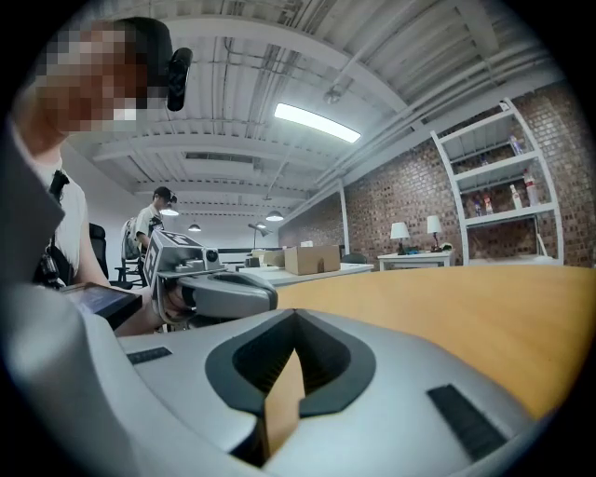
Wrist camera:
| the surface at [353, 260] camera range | 216 cm |
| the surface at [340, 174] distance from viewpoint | 294 cm |
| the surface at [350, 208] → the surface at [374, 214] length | 63 cm |
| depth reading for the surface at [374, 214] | 230 cm |
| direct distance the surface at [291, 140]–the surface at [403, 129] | 184 cm |
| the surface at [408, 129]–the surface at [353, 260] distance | 228 cm |
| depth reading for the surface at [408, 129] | 148 cm |
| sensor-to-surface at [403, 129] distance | 141 cm |
